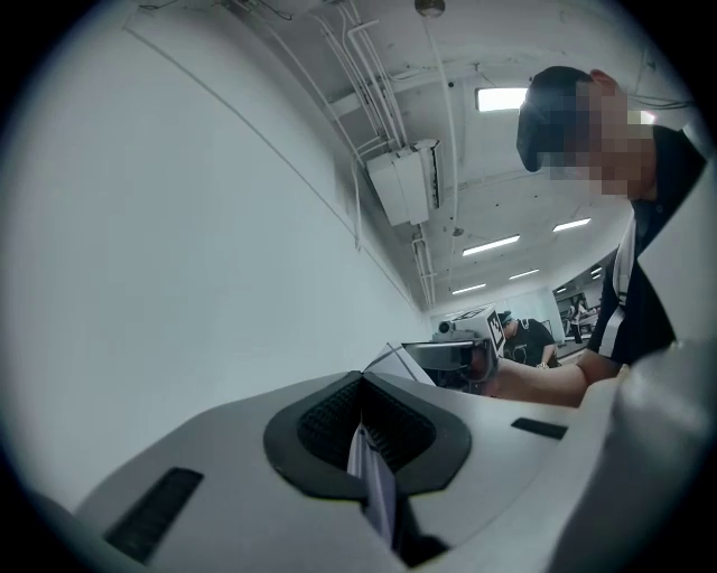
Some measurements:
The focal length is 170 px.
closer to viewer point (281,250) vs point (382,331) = point (281,250)
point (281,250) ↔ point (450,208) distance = 320 centimeters
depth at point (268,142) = 62 centimeters
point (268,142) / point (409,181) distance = 138 centimeters
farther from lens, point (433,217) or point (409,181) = point (433,217)
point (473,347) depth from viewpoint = 19 centimeters
